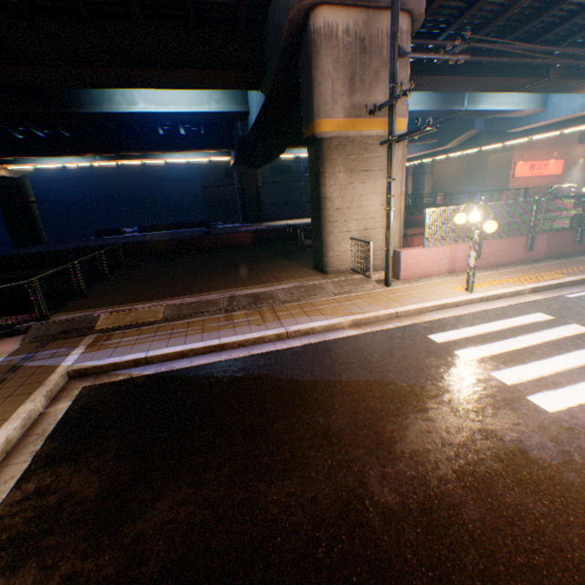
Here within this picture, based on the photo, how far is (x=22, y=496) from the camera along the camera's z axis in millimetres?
3389

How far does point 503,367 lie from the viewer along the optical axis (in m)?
5.09

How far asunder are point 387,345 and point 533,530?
3594 mm

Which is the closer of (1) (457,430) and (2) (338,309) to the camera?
(1) (457,430)

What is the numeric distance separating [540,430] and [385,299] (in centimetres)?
472

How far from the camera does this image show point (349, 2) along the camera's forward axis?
8219mm

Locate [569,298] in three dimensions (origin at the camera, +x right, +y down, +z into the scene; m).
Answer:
(7.40, 0.16, 7.83)

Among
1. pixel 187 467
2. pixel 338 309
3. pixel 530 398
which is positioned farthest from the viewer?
pixel 338 309

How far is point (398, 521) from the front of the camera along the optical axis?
112 inches

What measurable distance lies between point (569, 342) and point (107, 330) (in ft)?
33.6

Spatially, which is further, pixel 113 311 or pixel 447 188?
pixel 447 188

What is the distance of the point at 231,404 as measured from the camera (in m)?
4.68

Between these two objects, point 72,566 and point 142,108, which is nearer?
point 72,566

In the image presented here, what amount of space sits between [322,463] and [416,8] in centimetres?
1220

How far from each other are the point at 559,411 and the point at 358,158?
838 cm

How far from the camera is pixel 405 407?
14.2 feet

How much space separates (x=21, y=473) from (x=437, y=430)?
537 centimetres

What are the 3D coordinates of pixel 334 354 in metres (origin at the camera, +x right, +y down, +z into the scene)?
(0.85, 1.25, 5.95)

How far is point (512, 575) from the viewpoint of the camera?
94.0 inches

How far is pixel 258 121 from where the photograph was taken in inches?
620

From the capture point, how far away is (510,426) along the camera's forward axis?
152 inches

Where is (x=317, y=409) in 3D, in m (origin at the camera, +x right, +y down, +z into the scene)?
(0.38, 1.77, 4.43)

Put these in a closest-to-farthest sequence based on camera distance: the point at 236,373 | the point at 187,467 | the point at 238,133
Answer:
the point at 187,467 < the point at 236,373 < the point at 238,133
